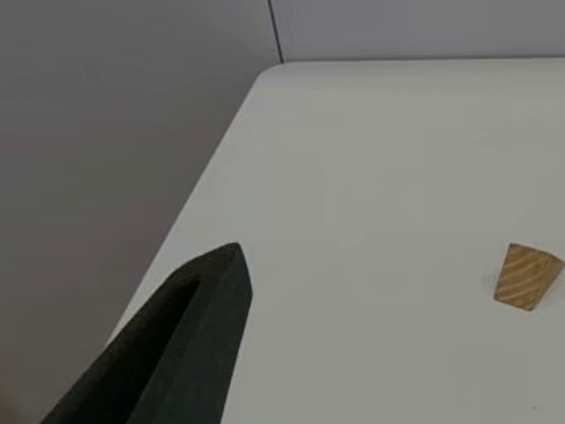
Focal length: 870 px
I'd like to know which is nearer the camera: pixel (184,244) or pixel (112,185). pixel (184,244)
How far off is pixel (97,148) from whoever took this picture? around 89.3 centimetres
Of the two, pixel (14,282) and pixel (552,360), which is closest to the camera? pixel (552,360)
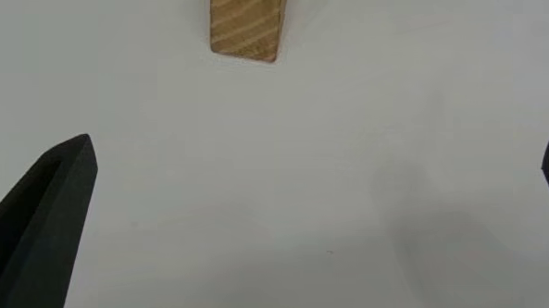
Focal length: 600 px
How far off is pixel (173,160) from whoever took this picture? around 22.3 centimetres
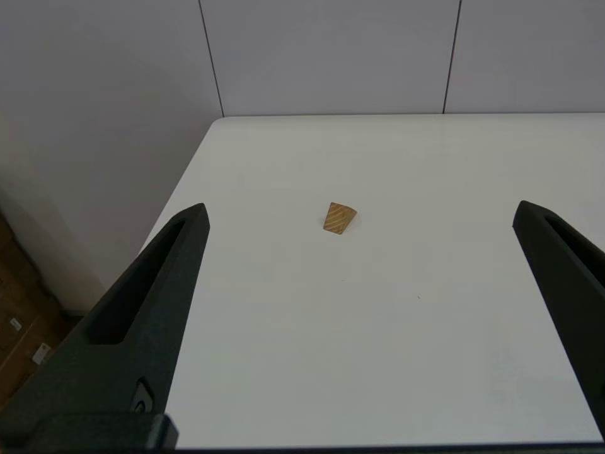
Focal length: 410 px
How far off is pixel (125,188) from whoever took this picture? around 88.9 centimetres
